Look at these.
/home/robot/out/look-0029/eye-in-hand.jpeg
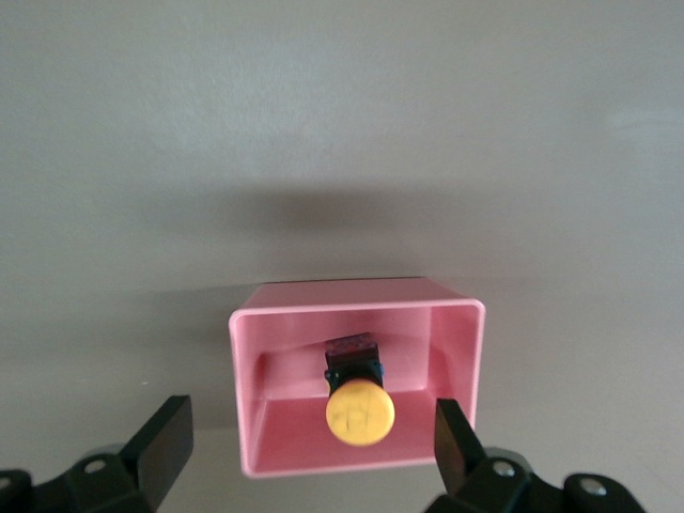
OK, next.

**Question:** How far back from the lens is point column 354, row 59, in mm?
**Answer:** Close to 262mm.

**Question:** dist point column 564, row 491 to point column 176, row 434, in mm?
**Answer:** It's about 115mm.

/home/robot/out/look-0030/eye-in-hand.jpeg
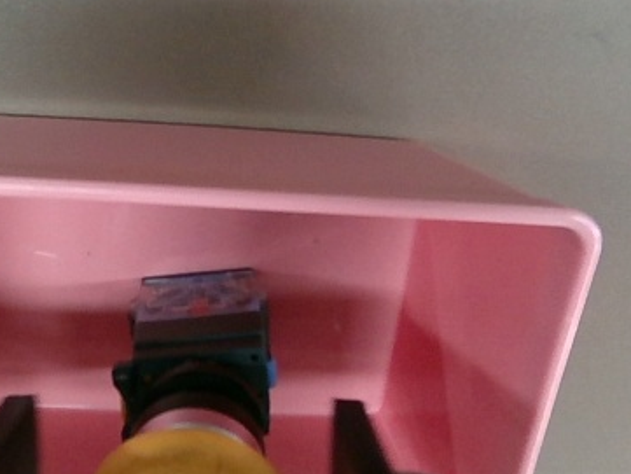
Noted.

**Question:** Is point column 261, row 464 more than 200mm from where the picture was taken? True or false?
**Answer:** False

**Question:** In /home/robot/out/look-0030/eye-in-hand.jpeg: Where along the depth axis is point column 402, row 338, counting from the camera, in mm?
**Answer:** Roughly 211mm.

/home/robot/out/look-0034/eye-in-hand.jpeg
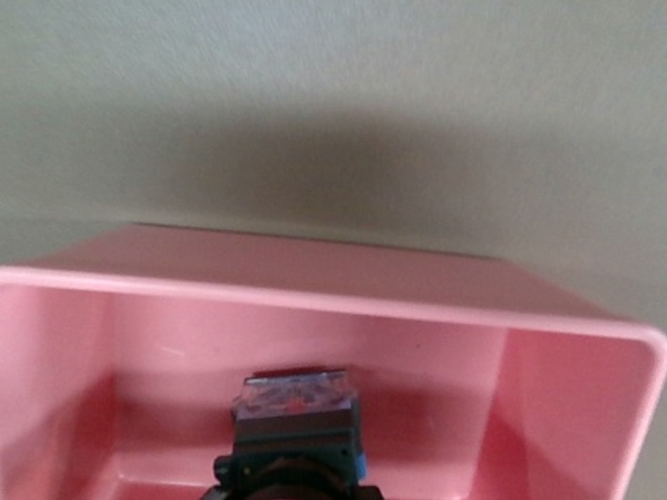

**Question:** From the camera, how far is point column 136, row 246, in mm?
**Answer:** 151mm.

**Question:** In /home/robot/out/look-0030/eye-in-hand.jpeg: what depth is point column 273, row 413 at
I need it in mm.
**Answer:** 220mm.

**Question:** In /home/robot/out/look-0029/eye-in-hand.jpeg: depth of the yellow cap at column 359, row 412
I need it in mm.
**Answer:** Looks like 230mm.

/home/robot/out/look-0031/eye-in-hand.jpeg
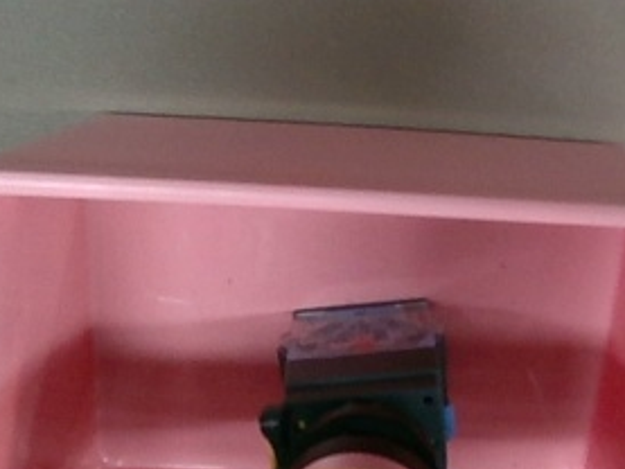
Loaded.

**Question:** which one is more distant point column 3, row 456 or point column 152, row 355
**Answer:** It would be point column 152, row 355.

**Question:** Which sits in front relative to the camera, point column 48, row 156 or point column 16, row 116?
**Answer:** Point column 48, row 156 is closest.

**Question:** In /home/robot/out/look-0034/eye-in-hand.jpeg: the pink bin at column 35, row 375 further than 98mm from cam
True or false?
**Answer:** True

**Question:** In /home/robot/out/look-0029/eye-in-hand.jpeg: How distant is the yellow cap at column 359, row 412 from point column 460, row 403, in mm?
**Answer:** Roughly 76mm.

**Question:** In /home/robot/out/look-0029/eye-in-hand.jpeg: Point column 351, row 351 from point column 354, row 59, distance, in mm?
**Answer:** 191mm

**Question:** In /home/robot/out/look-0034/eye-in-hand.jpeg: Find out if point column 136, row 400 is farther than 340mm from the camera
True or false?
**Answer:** False

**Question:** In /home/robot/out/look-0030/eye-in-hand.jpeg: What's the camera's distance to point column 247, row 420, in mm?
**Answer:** Depth: 139mm.

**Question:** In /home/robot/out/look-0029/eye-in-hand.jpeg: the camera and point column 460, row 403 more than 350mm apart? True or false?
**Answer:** False

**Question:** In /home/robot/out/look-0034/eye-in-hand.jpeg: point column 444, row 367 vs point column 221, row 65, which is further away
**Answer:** I think point column 444, row 367.

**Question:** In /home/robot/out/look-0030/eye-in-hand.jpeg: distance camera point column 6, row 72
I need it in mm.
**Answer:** It's roughly 164mm from the lens.

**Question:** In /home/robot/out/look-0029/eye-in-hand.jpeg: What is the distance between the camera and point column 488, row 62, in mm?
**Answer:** It's about 272mm away.

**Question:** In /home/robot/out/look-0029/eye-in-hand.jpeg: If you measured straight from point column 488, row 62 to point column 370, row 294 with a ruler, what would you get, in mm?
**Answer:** Estimated: 172mm.

